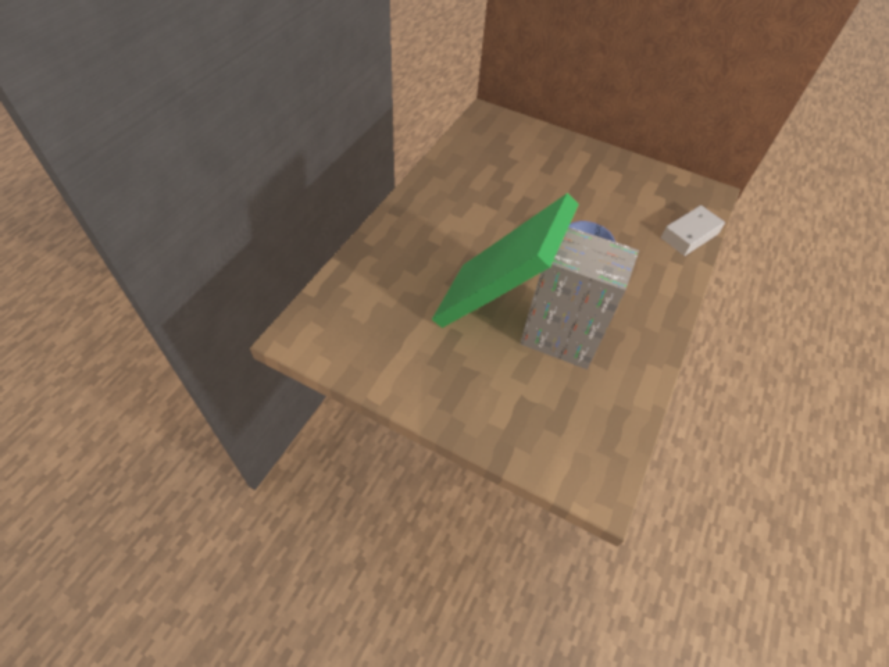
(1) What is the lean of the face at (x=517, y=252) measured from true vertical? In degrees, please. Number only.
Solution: 33
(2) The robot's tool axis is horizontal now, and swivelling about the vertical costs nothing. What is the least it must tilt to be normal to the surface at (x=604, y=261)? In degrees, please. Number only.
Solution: 90
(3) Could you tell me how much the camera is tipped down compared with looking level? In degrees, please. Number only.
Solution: 54
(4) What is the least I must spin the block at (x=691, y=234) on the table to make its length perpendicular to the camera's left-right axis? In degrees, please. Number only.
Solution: 49
